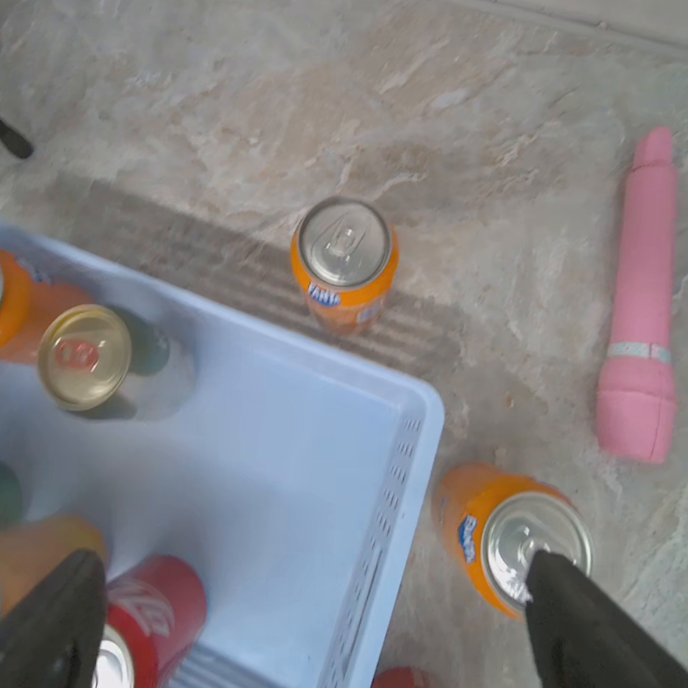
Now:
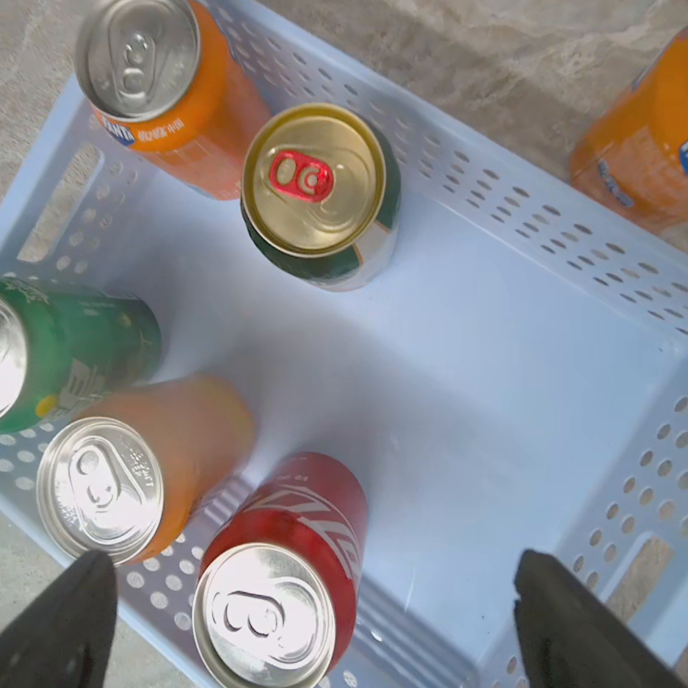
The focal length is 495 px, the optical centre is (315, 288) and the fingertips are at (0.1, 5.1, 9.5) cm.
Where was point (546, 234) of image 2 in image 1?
[281, 352]
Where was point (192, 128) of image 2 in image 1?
[9, 332]
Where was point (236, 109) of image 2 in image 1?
[42, 311]
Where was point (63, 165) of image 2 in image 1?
out of view
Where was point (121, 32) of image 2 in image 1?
out of view
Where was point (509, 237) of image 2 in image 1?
[272, 355]
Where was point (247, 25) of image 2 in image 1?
[45, 255]
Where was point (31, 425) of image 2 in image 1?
out of view
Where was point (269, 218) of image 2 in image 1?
[61, 387]
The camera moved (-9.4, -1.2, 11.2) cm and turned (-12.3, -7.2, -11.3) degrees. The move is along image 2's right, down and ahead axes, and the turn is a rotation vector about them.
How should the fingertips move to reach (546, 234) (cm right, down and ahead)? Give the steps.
Match in image 1: (281, 352)
Lens distortion: small
Corrected for the turn = (281, 352) rotated by (12.3, 7.2, 11.3) degrees = (342, 244)
Parallax in x = 342 − 546 = -204 px
Pixels from centre = 342 − 315 = 27 px
Depth = (focal length × move right − pixels from centre × move ahead) / parallax = (495 × (-9.4) − 27 × 11.2) / (-204) = (-4653 − 302.4) / (-204) = -4955.4 / (-204) = 24.3 cm
Right of the camera ≈ 11.4 cm
Down from the camera ≈ -2.5 cm
Offset = (right, down, depth) − fingertips = (11.4, -2.5, 24.3) − (0.1, 5.1, 9.5) = (11.3, -7.6, 14.8) cm
If I closed now, would that point be between the fingertips? no
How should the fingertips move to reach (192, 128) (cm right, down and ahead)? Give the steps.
Match in image 1: (9, 332)
Lens distortion: small
Corrected for the turn = (9, 332) rotated by (12.3, 7.2, 11.3) degrees = (93, 174)
Parallax in x = 93 − 192 = -99 px
Pixels from centre = 93 − 315 = -222 px
Depth = (focal length × move right − pixels from centre × move ahead) / parallax = (495 × (-9.4) − (-222) × 11.2) / (-99) = (-4653 − (-2486.4)) / (-99) = -2166.6 / (-99) = 21.9 cm
Right of the camera ≈ -5.4 cm
Down from the camera ≈ -6.6 cm
Offset = (right, down, depth) − fingertips = (-5.4, -6.6, 21.9) − (0.1, 5.1, 9.5) = (-5.5, -11.7, 12.4) cm
If I closed now, would that point be between the fingertips? no
